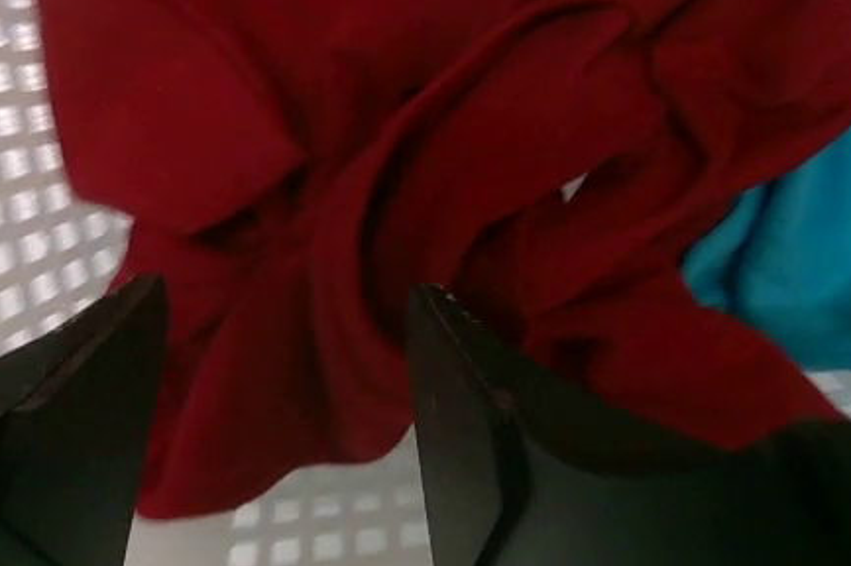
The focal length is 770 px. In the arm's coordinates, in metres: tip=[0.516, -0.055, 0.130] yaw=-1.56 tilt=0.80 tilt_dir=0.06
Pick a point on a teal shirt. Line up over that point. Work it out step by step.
Teal shirt: pixel (822, 258)
Going straight down, the gripper lands at: (294, 276)
Offset right in the image ≈ 0.114 m
Offset up in the image ≈ 0.008 m
Image right, in the arm's axes = (cos(yaw), sin(yaw)) = (cos(-1.56), sin(-1.56)) = (0.011, -1.000)
Image up, in the arm's axes = (-sin(yaw), cos(yaw)) = (1.000, 0.011)
Move = offset right × image right + offset up × image up = 0.114 × (0.011, -1.000) + 0.008 × (1.000, 0.011) = (0.009, -0.114) m
Target = tip + move = (0.516, -0.055) + (0.009, -0.114) = (0.525, -0.169) m
Distance to move = √(0.009² + (-0.114)²) = 0.114 m
Lined up before the move (within 0.02 m)? 0.114 ≥ 0.02, so no
